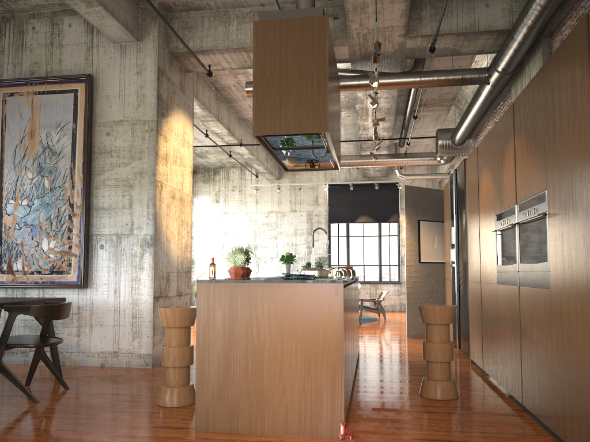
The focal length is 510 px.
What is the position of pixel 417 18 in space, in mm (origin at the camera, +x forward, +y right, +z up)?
(7215, 1730, 3094)

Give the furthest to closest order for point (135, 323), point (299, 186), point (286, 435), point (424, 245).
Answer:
point (299, 186) → point (424, 245) → point (135, 323) → point (286, 435)

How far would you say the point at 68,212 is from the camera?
24.2 ft

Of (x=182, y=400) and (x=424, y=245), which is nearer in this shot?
(x=182, y=400)

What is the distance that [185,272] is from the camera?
8.38 m

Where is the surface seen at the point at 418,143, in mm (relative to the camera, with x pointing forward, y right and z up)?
(15548, 3745, 2879)

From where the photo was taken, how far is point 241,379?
13.9ft

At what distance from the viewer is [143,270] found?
720cm

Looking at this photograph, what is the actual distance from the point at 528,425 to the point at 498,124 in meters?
3.12

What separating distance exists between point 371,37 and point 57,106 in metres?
4.68

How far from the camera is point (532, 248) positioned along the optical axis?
4.50m

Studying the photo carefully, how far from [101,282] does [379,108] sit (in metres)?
6.36

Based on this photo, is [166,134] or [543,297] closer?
[543,297]

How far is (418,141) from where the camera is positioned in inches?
607

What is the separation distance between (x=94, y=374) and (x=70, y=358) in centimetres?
87

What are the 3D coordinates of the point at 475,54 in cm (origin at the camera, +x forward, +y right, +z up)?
(782, 276, 281)

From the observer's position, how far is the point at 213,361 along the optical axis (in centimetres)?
428

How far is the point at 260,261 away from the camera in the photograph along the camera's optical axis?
1837 centimetres

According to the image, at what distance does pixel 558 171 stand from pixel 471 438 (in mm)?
2191

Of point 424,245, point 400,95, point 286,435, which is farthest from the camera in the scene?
point 400,95

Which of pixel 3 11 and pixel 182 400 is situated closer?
pixel 182 400

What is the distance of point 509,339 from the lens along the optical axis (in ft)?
17.4

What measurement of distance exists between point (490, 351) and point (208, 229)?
13849 millimetres
